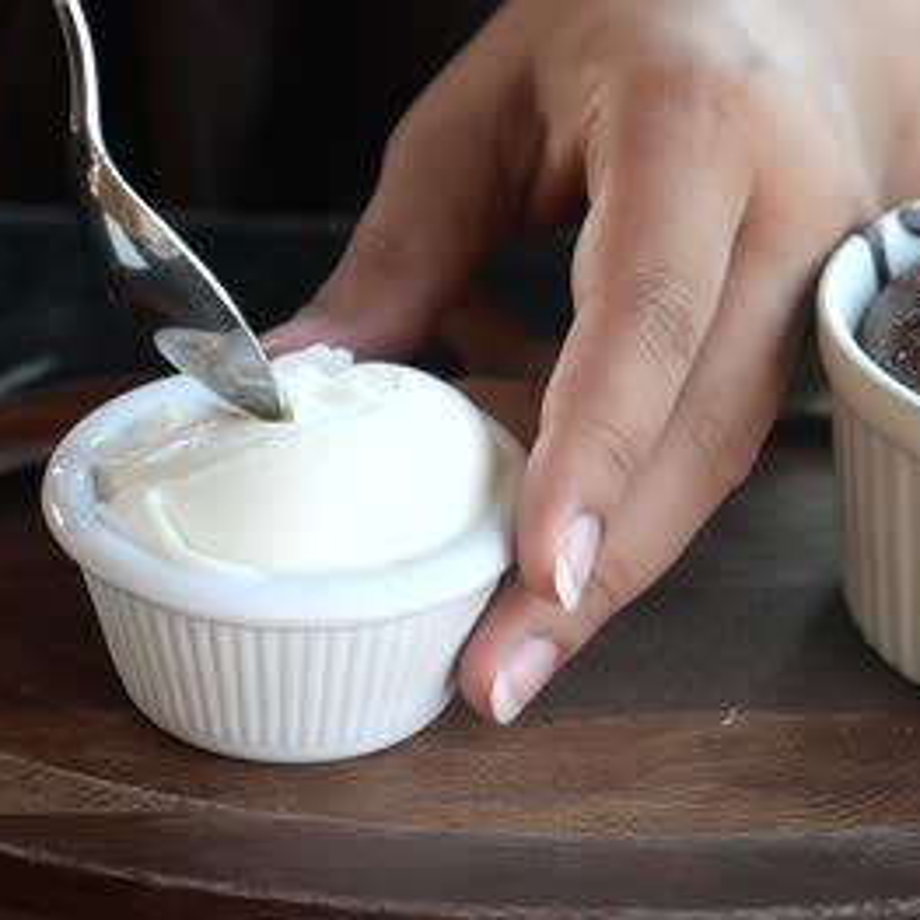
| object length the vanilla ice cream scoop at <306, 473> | 2.1 inches |
